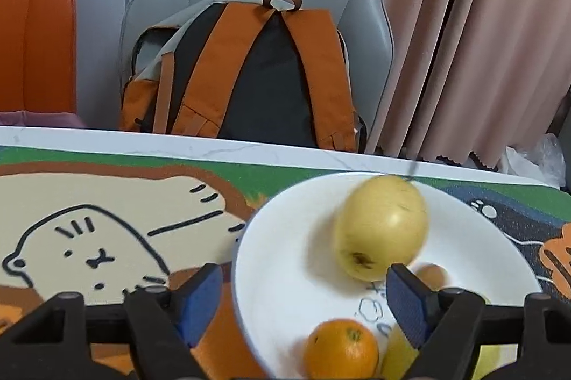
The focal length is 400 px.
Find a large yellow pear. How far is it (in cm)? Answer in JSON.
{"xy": [380, 224], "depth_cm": 23.4}
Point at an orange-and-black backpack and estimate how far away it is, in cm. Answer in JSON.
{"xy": [237, 71], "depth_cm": 55.9}
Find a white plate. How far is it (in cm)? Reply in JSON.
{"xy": [290, 284], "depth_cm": 23.5}
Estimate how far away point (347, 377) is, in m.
0.177
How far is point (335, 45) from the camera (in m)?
0.593
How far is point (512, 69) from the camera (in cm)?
152.7
